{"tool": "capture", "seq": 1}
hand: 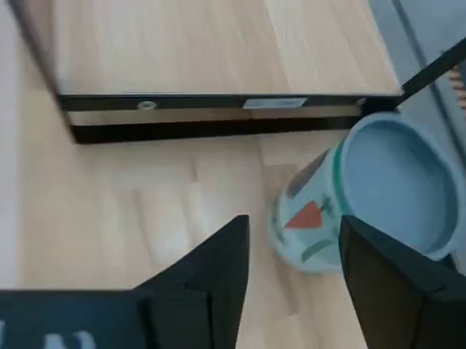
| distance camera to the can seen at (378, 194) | 124 mm. |
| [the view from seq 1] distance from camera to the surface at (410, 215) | 125 mm. |
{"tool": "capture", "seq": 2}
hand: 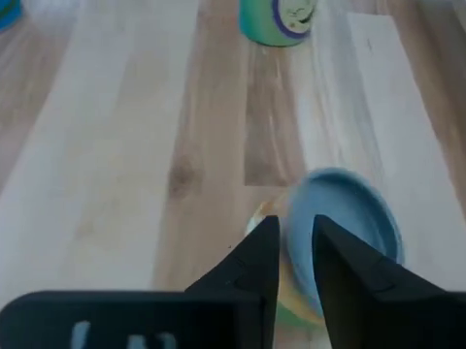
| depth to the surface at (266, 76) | 229 mm. |
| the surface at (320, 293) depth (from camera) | 89 mm. |
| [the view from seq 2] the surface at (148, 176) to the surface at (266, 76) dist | 113 mm. |
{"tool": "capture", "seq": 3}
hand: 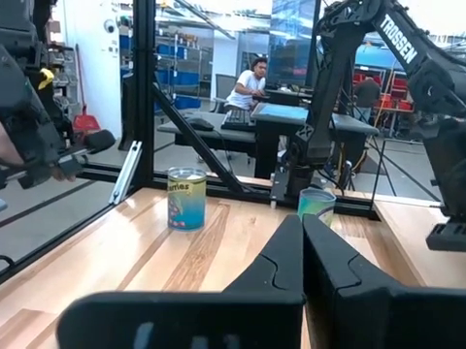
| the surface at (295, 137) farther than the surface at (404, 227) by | 137 mm. |
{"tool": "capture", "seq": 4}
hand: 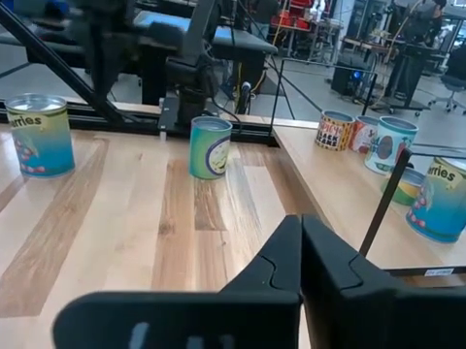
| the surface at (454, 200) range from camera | 336 mm. |
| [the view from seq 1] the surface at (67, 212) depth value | 167 mm. |
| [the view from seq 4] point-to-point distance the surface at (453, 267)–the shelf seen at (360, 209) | 128 mm. |
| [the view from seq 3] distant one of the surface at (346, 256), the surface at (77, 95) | The surface at (77, 95). |
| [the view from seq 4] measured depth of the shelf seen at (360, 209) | 410 mm. |
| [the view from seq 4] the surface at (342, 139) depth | 574 mm. |
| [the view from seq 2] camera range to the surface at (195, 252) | 164 mm. |
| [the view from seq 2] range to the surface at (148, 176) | 188 mm. |
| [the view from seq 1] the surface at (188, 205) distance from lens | 183 mm. |
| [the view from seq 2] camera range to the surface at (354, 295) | 64 mm. |
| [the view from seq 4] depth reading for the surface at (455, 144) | 3338 mm. |
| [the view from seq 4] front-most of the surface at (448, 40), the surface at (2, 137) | The surface at (2, 137). |
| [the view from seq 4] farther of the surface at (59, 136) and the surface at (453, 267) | The surface at (59, 136). |
